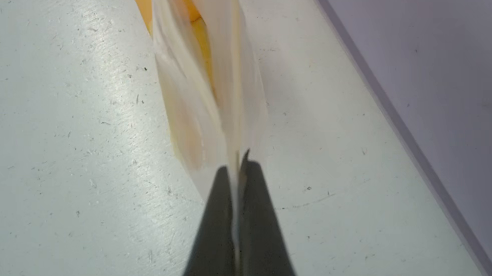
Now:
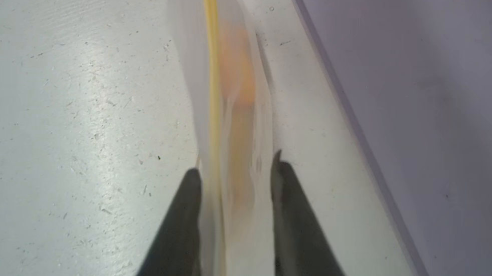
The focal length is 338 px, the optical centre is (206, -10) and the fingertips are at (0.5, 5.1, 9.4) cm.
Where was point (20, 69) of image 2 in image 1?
[1, 15]
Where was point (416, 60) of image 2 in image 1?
out of view
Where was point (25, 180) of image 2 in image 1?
[27, 111]
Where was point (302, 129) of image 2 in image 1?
[276, 18]
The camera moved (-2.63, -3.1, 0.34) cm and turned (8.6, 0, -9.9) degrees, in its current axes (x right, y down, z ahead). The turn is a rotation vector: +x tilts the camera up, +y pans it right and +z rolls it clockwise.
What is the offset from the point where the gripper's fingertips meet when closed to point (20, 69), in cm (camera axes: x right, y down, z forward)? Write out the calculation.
Same point in image 1: (1, 15)
Lens distortion: small, but non-square pixels can throw off triangulation
Estimated depth: about 29.8 cm
Right of the camera: about -16.5 cm
Down from the camera: about 6.5 cm
From the fingertips = (right, down, depth) - fingertips = (-16.5, 6.5, 29.8) - (0.5, 5.1, 9.4) = (-17.0, 1.4, 20.4) cm
Between the fingers? no
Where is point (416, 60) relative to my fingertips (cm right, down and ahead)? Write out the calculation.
Same point in image 1: out of view, so can't triangulate
Estimated depth: about 26.7 cm
Right of the camera: about 16.5 cm
Down from the camera: about 5.2 cm
From the fingertips = (right, down, depth) - fingertips = (16.5, 5.2, 26.7) - (0.5, 5.1, 9.4) = (16.0, 0.1, 17.3) cm
Between the fingers? no
